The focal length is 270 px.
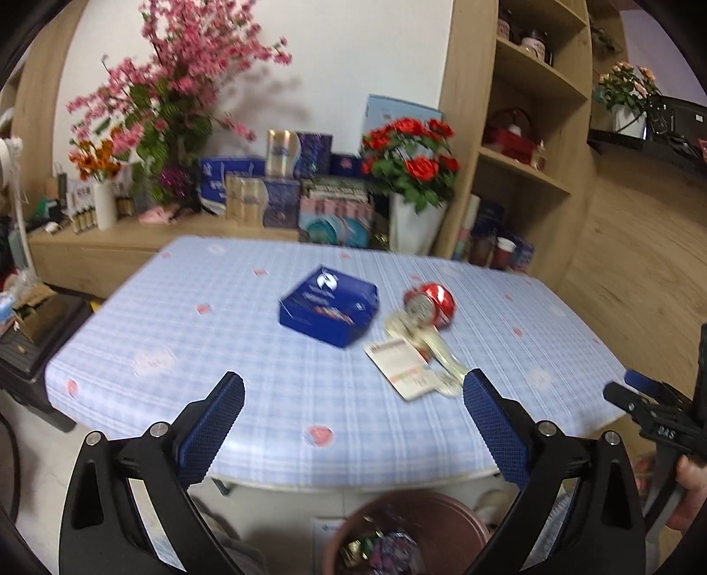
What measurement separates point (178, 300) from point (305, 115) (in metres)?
0.82

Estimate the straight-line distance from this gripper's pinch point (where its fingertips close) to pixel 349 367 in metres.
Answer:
0.24

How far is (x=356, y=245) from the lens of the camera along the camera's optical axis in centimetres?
74.6

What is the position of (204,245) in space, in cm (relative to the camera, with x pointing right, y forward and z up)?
(-38.4, 62.9, 12.6)

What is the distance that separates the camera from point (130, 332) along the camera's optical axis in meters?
0.32

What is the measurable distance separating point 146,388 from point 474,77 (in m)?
1.01

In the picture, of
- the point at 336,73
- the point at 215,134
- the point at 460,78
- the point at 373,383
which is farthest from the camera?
the point at 215,134

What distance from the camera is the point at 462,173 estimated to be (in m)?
0.67

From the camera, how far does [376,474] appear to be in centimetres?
24.2

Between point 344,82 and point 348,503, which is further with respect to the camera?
point 344,82

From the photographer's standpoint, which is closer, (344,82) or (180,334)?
(180,334)

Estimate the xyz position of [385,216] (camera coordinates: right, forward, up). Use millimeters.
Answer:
(120, 947, 280)

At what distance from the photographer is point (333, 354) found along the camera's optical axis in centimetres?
37.9

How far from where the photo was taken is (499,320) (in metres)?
0.53

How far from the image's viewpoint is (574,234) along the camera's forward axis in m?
0.72

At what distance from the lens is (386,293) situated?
0.55 metres

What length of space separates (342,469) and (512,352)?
0.37m

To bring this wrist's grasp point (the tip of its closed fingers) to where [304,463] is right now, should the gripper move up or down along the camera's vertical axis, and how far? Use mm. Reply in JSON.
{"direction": "down", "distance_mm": 139}

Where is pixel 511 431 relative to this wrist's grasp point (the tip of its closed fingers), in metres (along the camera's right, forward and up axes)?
(0.051, -0.064, -0.008)

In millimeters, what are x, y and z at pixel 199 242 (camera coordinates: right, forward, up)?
(-408, 639, 139)

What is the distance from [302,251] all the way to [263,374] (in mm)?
399

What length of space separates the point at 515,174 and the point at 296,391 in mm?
1174

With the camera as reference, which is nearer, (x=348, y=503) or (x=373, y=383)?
(x=373, y=383)

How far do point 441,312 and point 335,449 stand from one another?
0.28 m

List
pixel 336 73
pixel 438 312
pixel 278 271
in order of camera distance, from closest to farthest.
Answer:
pixel 438 312
pixel 278 271
pixel 336 73

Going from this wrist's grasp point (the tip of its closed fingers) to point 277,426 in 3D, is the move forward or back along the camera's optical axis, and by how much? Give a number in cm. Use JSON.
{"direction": "forward", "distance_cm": 13.4}

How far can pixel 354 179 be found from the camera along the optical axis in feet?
2.75
